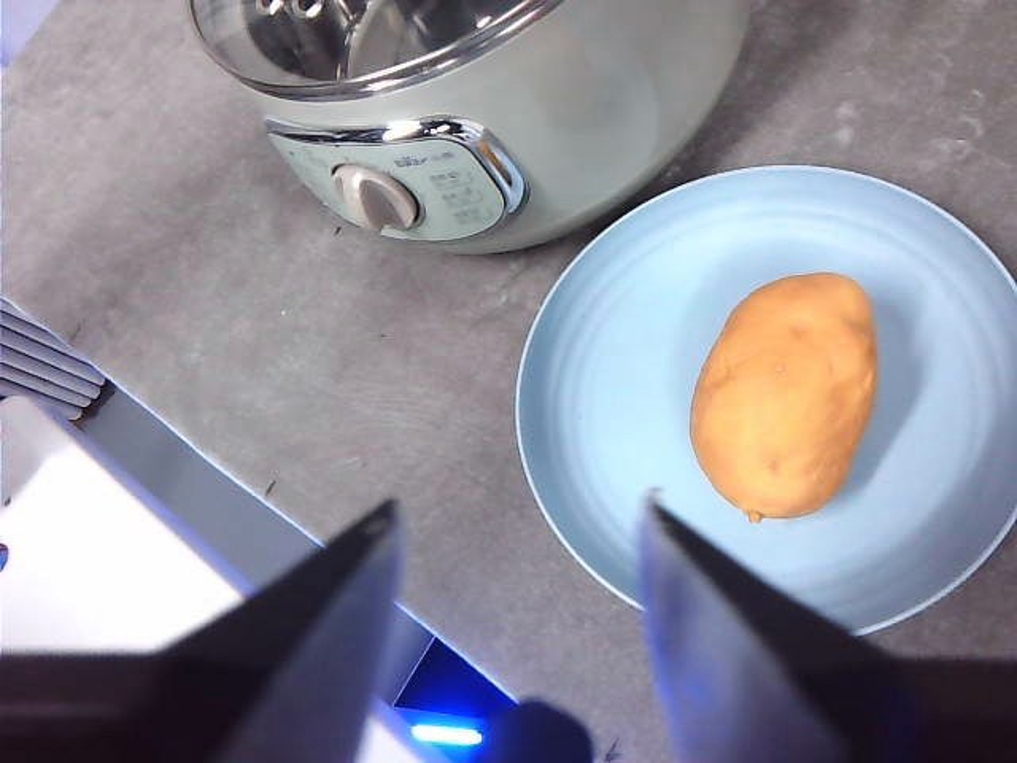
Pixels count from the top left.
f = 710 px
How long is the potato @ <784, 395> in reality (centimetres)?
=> It measures roughly 9 centimetres.
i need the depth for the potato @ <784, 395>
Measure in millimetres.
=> I'd estimate 244 millimetres.
